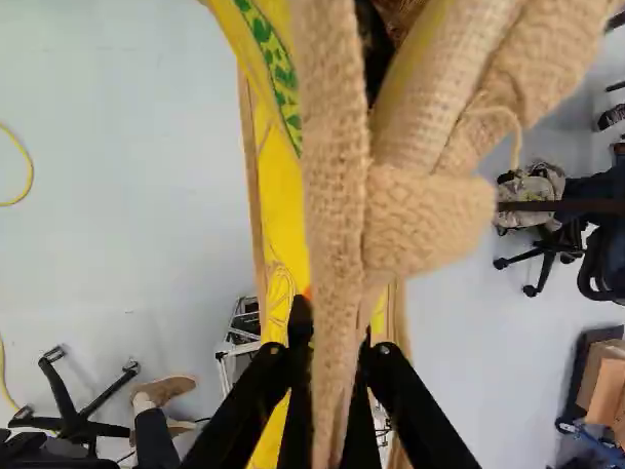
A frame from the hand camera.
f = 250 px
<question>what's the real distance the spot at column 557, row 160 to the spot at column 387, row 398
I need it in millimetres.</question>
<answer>roughly 2119 millimetres</answer>
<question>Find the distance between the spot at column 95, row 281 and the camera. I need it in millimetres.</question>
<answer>Maybe 1151 millimetres.</answer>
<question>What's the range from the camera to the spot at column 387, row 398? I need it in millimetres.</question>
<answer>Estimated at 112 millimetres.</answer>
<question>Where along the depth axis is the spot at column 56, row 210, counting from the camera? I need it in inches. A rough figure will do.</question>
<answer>The spot at column 56, row 210 sits about 43 inches away.</answer>
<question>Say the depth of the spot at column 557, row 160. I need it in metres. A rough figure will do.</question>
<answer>Roughly 1.47 metres from the viewpoint.</answer>
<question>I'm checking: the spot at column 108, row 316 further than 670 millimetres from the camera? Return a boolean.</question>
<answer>true</answer>
